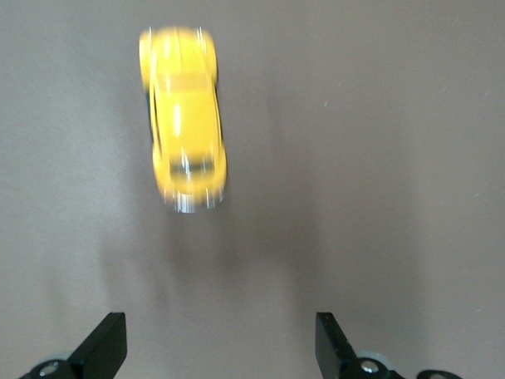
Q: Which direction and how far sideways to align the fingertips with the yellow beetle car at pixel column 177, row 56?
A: Left by 25 millimetres.
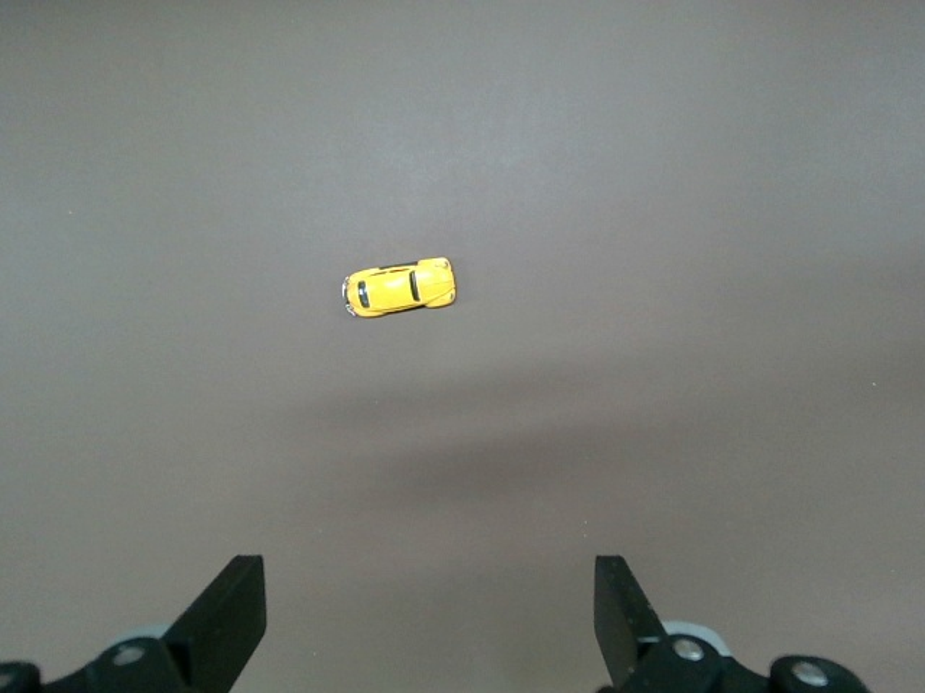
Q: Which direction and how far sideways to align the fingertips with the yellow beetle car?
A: Left by 68 millimetres.
